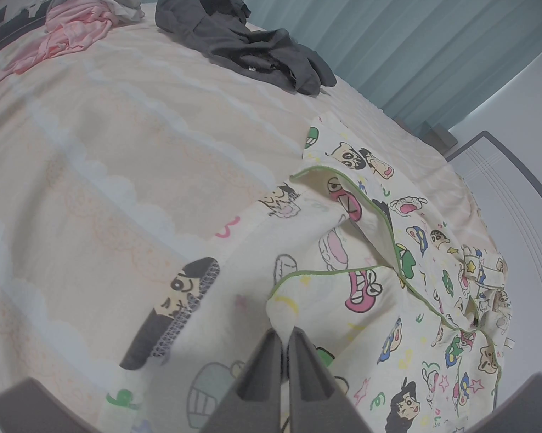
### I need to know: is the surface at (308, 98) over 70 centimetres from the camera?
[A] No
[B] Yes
A

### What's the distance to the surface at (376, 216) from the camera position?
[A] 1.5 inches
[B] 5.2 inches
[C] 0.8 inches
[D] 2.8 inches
B

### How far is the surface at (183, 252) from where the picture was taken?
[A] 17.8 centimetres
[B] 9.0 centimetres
B

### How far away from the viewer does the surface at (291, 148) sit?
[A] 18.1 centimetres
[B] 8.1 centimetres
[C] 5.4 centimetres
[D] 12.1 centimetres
A

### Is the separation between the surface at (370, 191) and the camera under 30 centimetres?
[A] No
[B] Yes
B

